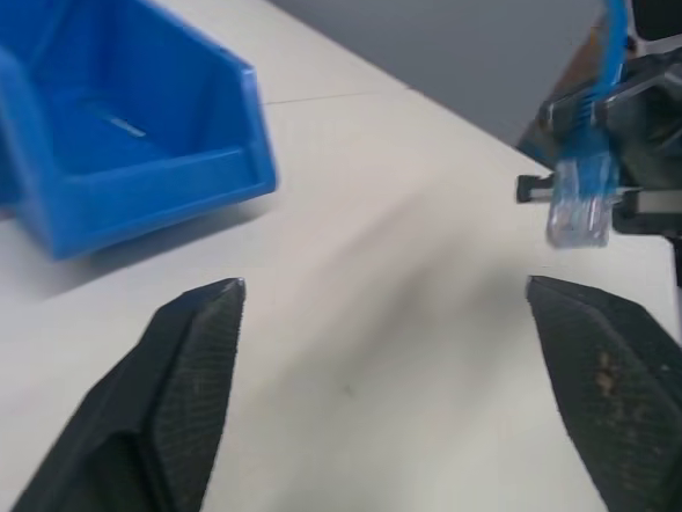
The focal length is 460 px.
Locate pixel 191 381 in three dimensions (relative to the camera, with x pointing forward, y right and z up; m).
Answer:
(0.070, -0.023, -0.019)

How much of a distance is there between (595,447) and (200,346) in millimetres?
67

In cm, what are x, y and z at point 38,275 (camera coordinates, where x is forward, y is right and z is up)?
(18.2, -12.0, -0.8)

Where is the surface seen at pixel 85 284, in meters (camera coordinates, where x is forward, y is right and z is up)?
(0.187, -0.104, -0.012)

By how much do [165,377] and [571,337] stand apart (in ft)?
0.227

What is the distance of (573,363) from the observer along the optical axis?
0.267 ft

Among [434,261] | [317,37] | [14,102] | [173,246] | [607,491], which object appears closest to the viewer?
[607,491]

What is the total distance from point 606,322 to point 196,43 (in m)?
0.242

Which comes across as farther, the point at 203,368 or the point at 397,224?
the point at 397,224

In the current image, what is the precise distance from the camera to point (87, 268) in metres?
0.193

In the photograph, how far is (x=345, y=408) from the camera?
18.7 cm

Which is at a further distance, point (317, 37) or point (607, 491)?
point (317, 37)

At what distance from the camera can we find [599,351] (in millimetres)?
73

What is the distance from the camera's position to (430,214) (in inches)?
13.86

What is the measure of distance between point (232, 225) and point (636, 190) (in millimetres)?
188

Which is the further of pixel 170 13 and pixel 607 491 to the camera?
pixel 170 13

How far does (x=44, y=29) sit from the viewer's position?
0.858ft

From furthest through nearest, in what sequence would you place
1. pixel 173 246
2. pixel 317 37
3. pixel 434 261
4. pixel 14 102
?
1. pixel 317 37
2. pixel 434 261
3. pixel 173 246
4. pixel 14 102

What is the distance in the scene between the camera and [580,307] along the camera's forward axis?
80mm

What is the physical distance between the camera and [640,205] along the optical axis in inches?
6.11

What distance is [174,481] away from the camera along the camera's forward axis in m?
0.064

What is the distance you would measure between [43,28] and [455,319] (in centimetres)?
29.1

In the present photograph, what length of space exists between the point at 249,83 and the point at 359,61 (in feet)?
1.498
